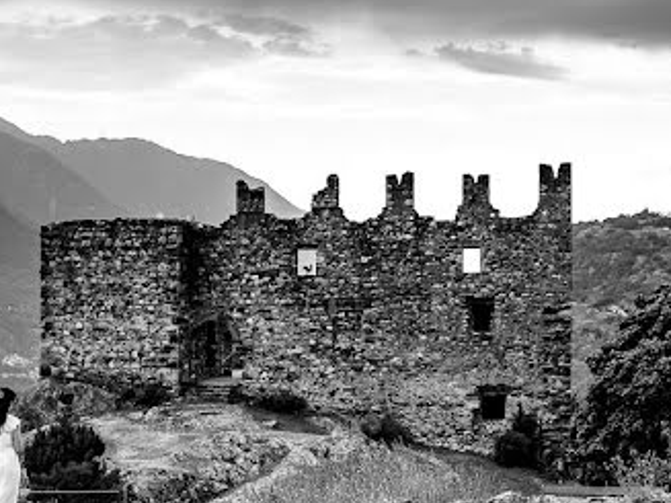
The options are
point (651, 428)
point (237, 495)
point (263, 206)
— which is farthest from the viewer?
point (263, 206)

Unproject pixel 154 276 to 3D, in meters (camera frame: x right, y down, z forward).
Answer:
(-5.37, 0.75, 39.03)

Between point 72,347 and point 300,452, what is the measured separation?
10.6 meters

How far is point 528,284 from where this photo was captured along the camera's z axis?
39.1 m

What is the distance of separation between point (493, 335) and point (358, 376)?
425 cm

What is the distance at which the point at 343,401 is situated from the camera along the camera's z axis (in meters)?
39.2

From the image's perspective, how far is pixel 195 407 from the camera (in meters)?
36.7

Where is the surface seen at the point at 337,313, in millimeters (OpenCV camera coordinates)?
(62, 1876, 39585)

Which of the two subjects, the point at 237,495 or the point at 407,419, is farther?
the point at 407,419

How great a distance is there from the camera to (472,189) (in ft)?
130

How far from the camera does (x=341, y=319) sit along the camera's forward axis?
39579 millimetres

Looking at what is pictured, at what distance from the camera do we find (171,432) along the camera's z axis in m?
32.1

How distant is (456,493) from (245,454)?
11623mm

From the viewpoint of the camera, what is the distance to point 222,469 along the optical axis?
91.3 feet

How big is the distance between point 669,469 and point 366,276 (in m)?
16.4

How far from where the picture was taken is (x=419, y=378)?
3926 cm

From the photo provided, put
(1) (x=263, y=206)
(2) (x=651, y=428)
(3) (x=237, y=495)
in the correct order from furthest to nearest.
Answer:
(1) (x=263, y=206) → (2) (x=651, y=428) → (3) (x=237, y=495)

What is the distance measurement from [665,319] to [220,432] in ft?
46.3

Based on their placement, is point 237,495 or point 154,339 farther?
point 154,339

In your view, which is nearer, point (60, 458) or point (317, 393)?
point (60, 458)

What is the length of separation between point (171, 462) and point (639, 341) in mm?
16588

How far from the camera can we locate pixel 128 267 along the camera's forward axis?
3914cm

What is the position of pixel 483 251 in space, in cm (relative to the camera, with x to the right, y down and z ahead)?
(443, 2, 3934)
